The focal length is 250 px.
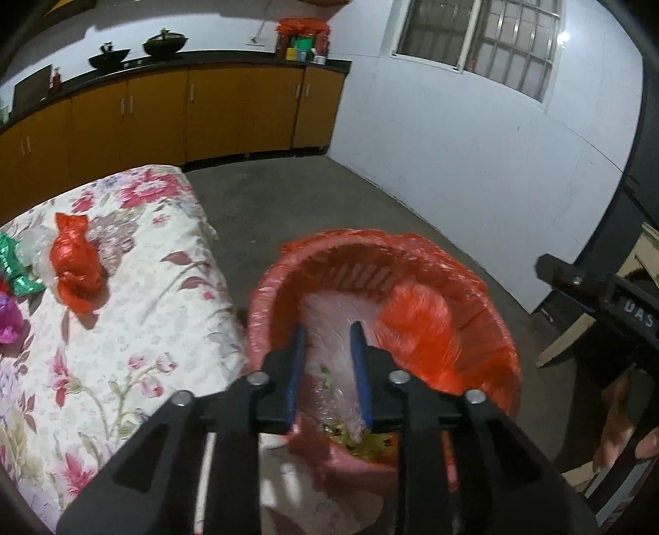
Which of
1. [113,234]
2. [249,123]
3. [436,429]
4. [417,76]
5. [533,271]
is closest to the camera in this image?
[436,429]

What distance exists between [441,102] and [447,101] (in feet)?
0.135

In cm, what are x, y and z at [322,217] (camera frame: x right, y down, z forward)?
(-2.7, -26.5, 128.9)

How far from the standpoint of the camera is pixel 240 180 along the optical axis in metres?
1.436

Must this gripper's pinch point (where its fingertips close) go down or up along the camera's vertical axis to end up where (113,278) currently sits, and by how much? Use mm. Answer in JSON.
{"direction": "up", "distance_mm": 25}

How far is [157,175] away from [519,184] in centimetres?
139.8

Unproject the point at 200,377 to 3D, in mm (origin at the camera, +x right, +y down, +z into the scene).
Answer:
(-86, 73, 143)

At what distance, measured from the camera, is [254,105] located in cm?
136.5

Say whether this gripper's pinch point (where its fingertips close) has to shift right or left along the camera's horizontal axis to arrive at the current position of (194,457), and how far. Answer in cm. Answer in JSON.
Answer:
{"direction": "left", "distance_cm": 3.5}

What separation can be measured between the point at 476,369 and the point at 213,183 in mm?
1540

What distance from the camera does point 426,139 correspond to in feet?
4.205

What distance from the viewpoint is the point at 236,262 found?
948 mm

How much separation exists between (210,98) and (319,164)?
3.167 ft

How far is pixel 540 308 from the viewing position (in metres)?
1.023

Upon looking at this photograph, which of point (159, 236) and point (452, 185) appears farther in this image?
point (452, 185)

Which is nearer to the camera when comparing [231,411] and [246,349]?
[231,411]

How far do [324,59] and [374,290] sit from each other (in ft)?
6.807

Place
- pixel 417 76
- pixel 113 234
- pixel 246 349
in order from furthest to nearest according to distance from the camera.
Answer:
1. pixel 417 76
2. pixel 113 234
3. pixel 246 349

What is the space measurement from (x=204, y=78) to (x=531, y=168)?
6.027 feet

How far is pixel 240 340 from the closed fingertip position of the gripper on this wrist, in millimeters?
89

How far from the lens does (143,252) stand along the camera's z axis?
21.1 cm

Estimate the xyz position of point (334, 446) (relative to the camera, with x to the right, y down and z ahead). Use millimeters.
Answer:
(4, 109, 128)

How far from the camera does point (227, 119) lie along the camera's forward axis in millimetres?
1327

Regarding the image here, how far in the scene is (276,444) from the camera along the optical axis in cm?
12.5

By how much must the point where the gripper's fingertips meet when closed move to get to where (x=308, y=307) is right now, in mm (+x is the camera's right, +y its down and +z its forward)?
(-22, 10, 158)

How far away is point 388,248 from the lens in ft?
1.017

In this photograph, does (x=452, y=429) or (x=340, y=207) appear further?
(x=340, y=207)
